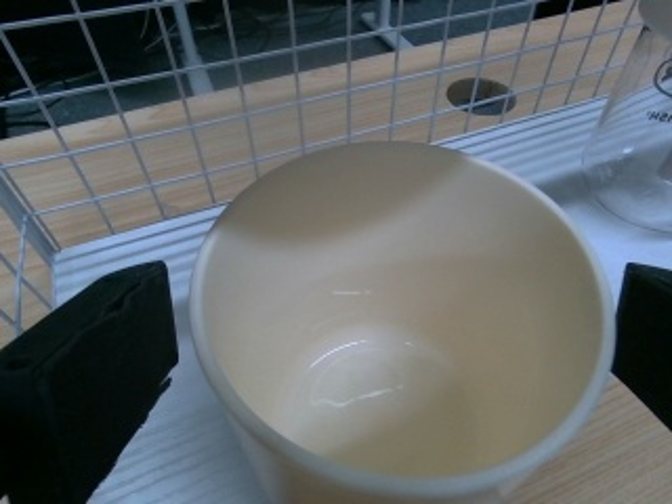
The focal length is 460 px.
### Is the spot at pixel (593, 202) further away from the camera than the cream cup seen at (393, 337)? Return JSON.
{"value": true}

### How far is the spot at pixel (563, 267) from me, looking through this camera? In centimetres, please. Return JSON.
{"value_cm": 11}

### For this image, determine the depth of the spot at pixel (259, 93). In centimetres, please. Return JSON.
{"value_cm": 32}

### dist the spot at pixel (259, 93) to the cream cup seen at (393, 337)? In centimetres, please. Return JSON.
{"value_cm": 23}

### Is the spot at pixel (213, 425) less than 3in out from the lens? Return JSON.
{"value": false}

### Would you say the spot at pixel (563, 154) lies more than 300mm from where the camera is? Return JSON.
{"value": false}

